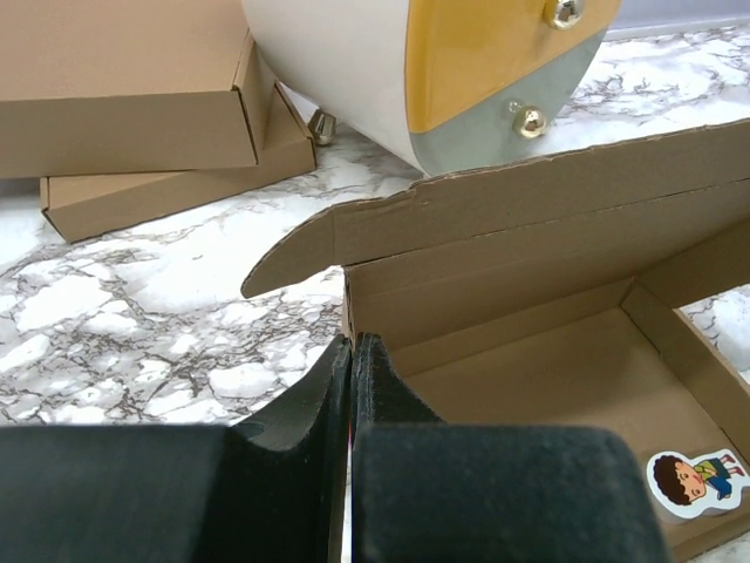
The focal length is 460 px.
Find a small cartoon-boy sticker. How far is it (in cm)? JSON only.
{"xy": [707, 483], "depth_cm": 22.5}
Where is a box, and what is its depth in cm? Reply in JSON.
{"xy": [522, 287], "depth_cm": 22.3}
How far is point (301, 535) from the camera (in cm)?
5.8
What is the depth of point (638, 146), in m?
0.134
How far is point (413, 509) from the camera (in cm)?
3.0
